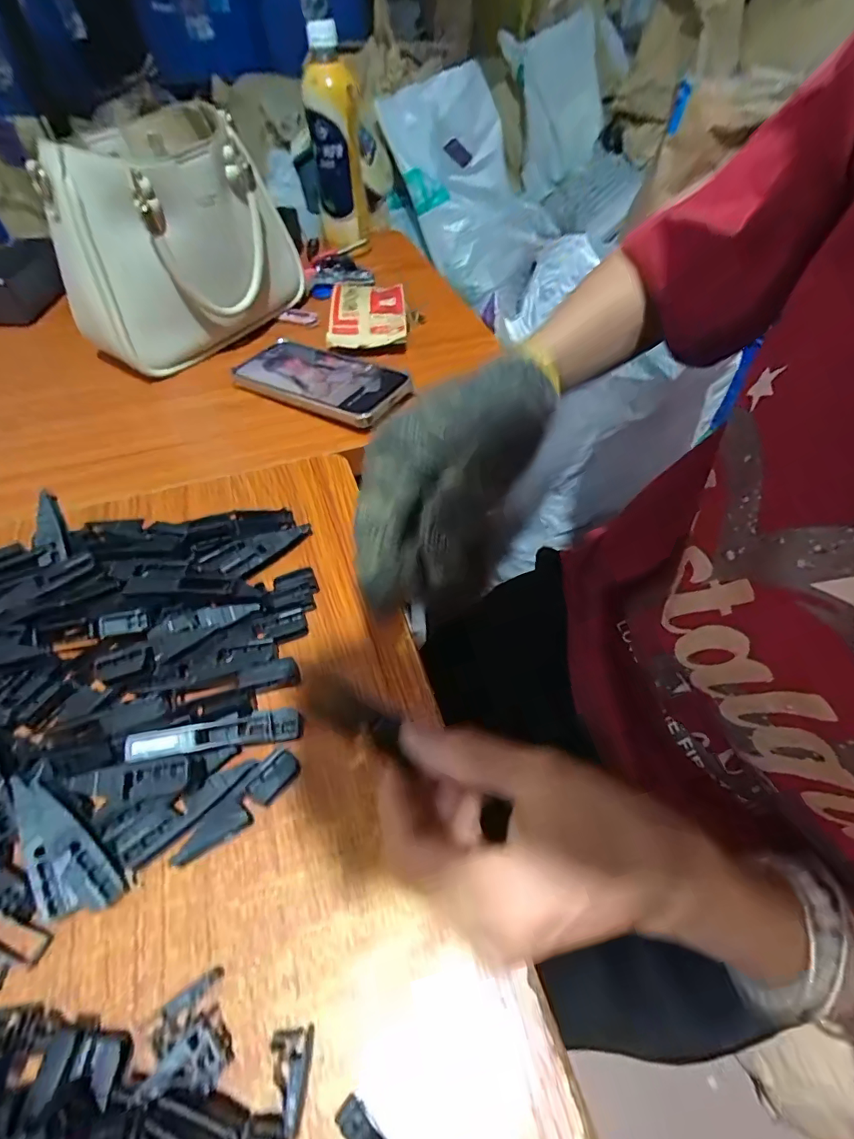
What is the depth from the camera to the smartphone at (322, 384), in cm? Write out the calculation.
Edge pixels: (246, 360), (395, 408)
Physical span across the view ≈ 14.9 cm
Span in pixels = √((395 − 246)² + (408 − 360)²) = 157 px
Focal length ≈ 490 px
Distance = focal length × physical span / span in pixels = 490 × 14.9 / 157 = 46.5 cm
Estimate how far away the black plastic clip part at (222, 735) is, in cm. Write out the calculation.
Edge pixels: (124, 746), (301, 722)
Physical span across the view ≈ 9.1 cm
Span in pixels = √((301 − 124)² + (746 − 722)²) = 179 px
Distance = focal length × physical span / span in pixels = 490 × 9.1 / 179 = 24.9 cm
